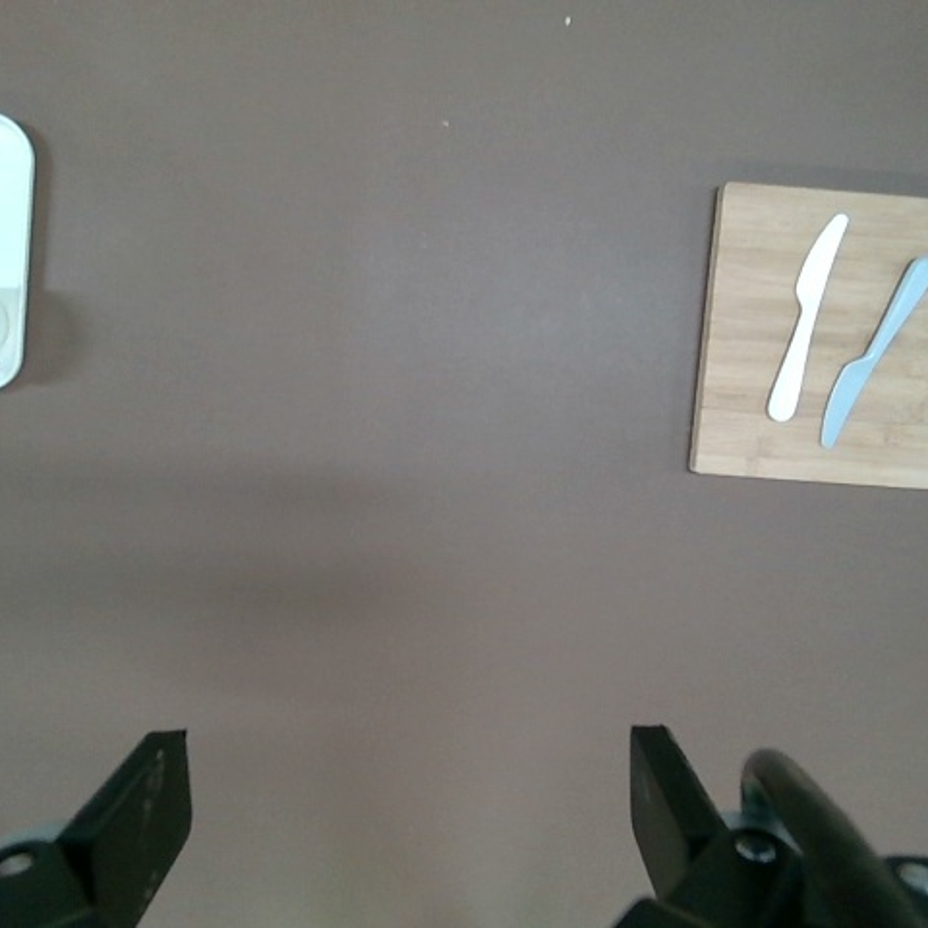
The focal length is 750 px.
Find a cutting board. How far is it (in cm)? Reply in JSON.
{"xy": [925, 434], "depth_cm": 63.9}
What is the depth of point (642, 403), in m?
0.635
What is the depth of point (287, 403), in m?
0.627
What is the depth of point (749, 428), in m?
0.630
